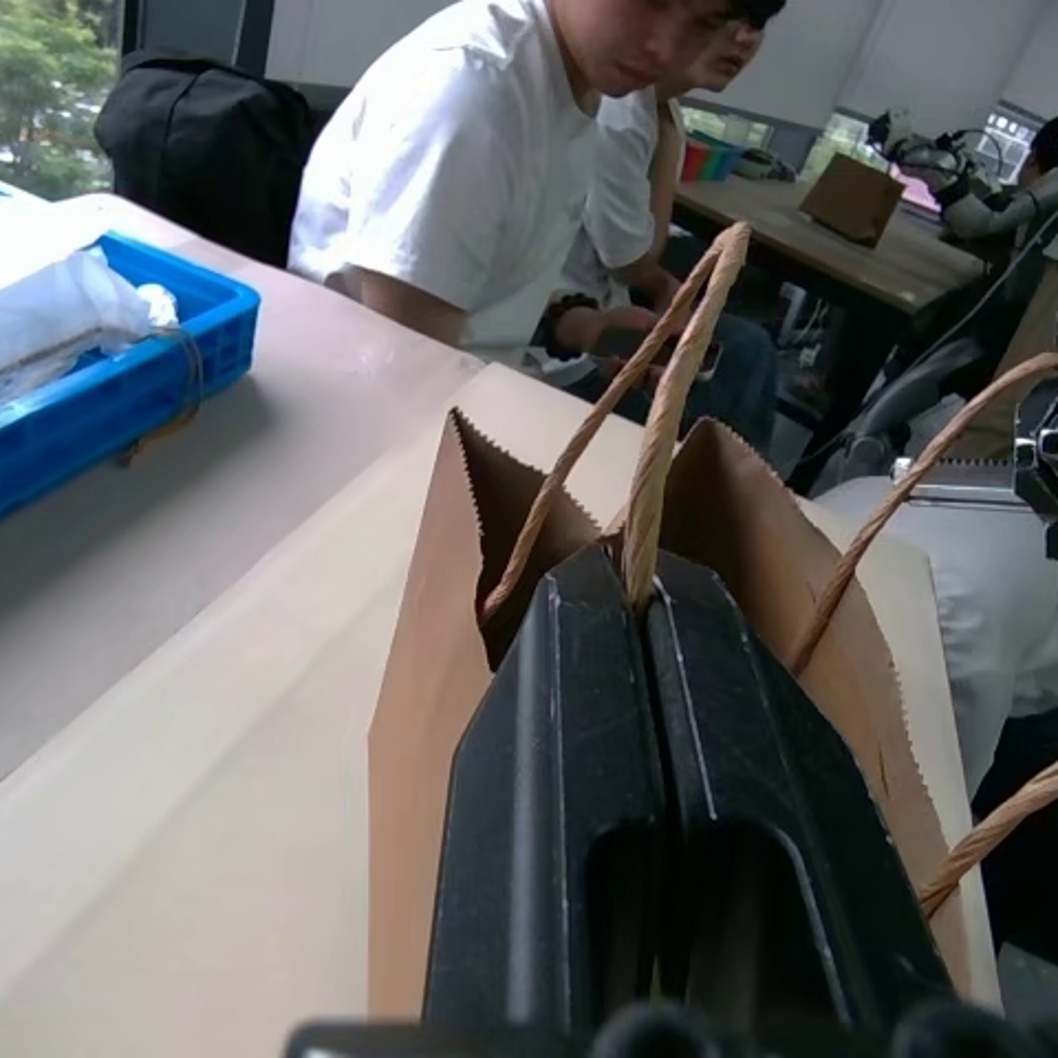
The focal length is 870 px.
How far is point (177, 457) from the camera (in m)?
0.482
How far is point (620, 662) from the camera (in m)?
0.070
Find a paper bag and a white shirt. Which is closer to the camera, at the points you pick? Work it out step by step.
Paper bag: pixel (717, 508), depth ≈ 17.4 cm
White shirt: pixel (448, 170), depth ≈ 78.0 cm
Comparison: 17.4 < 78.0
Closer to the camera: paper bag
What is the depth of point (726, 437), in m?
0.166
